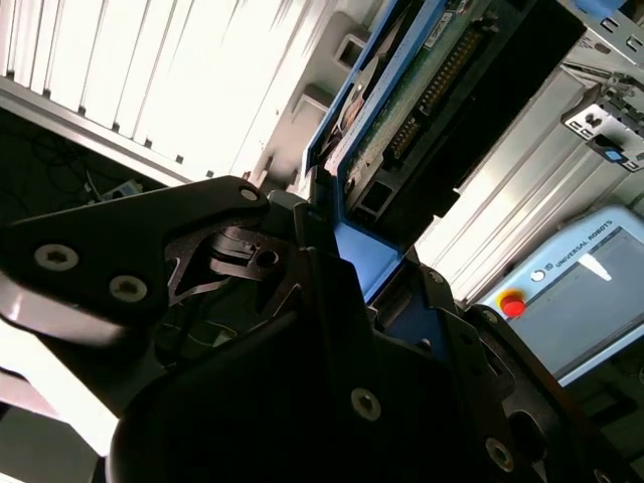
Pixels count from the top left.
Report the depth value at the disk at <403, 111>. [inches] Answer in a sentence.
Its depth is about 5.1 inches.
Pixel <258, 79> — depth? [inches] Answer in a sentence.
Its depth is about 17.1 inches.
Report the depth value at pixel <32, 223>. [inches] Tell me briefly.
About 2.8 inches from the camera.
Between the disk at <403, 111> and pixel <341, 72>, what's the distance? [inches] Answer in a sentence.
It's about 12.6 inches.
So how far away from us is pixel <284, 62> in this picture? [inches] Answer in a sentence.
Pixel <284, 62> sits about 16.7 inches away.
